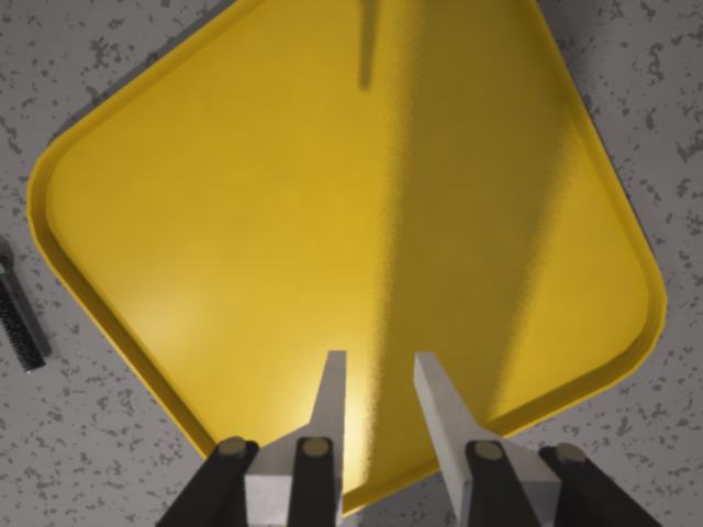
1. The point at x=113, y=214 is to the right of the end effector, true? Write 1 for yes and 0 for no.
0
2. Still short of the bolt after the jaws advance 24 centimetres straight ahead? Write 1 for yes and 0 for no.
0
3. tool tip to the tray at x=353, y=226, in tool frame
0.8 centimetres left, 3.1 centimetres up, 10.9 centimetres forward
